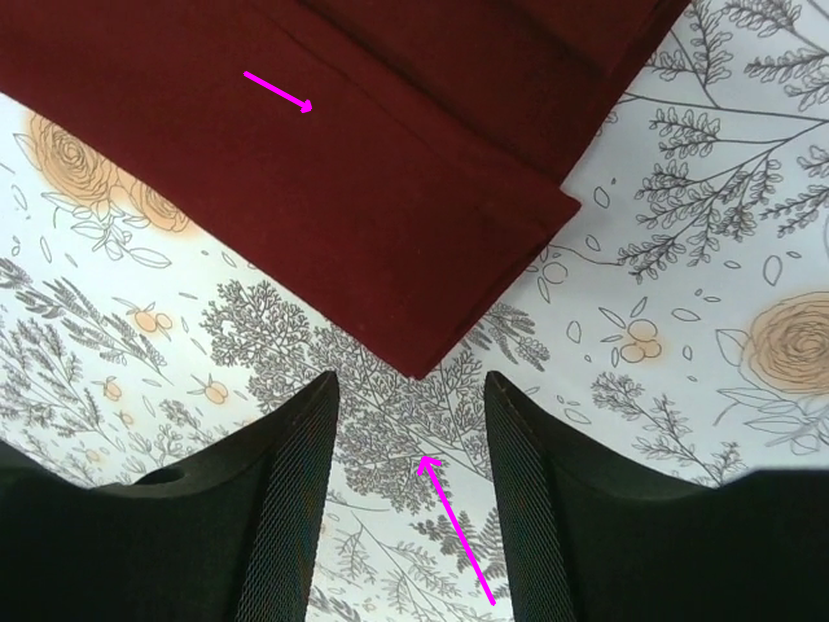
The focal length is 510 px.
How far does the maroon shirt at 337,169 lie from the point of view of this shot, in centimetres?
Roughly 17.3cm.
